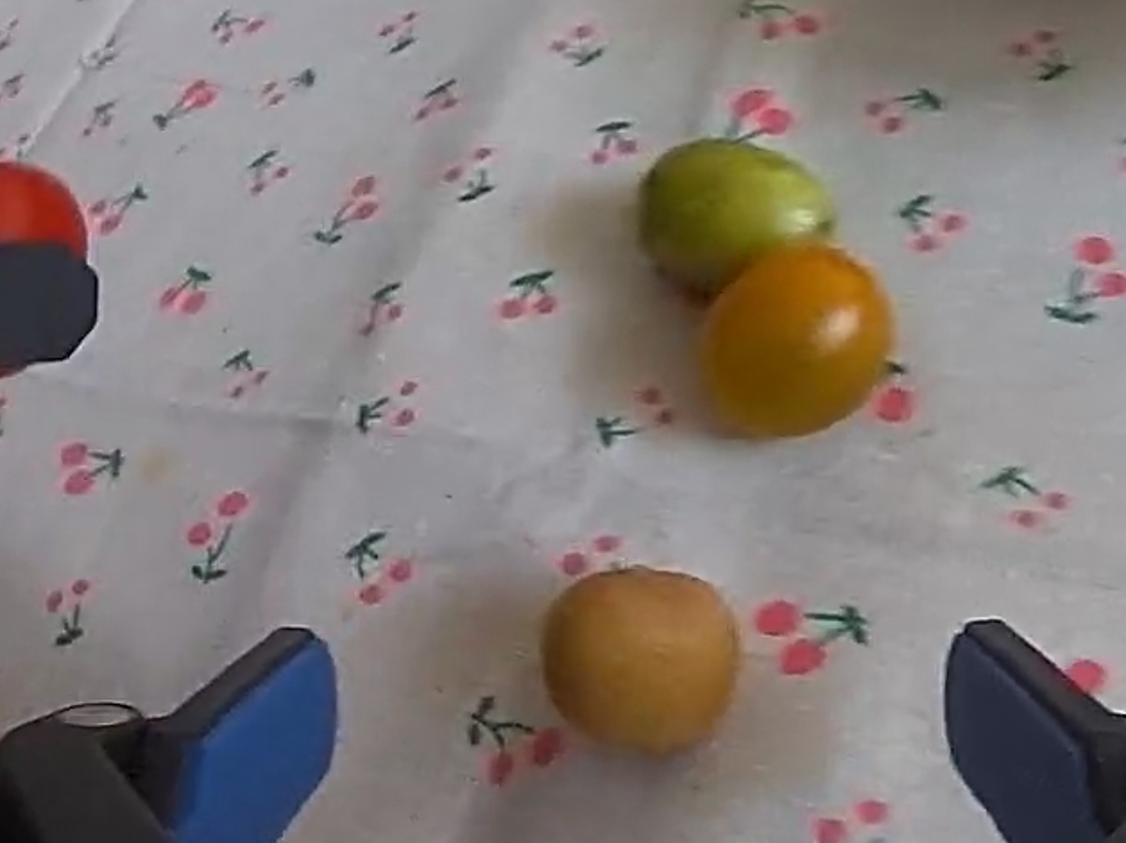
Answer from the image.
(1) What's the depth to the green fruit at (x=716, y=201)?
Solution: about 22.9 cm
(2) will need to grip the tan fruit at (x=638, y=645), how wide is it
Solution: about 2.8 cm
